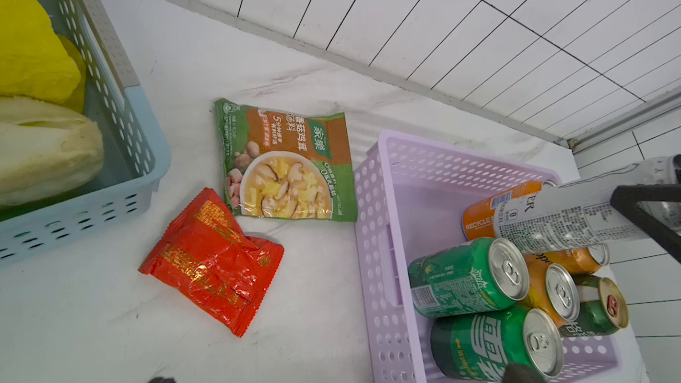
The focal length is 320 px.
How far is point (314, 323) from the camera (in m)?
0.315
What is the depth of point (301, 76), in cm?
41.1
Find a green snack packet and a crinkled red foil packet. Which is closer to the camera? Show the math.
Green snack packet: pixel (287, 152), depth: about 34.6 cm
Crinkled red foil packet: pixel (220, 266), depth: about 27.0 cm
Comparison: 27.0 < 34.6
Closer to the camera: crinkled red foil packet
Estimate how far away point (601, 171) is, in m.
0.691
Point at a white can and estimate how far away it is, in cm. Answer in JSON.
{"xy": [559, 218], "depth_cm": 30.0}
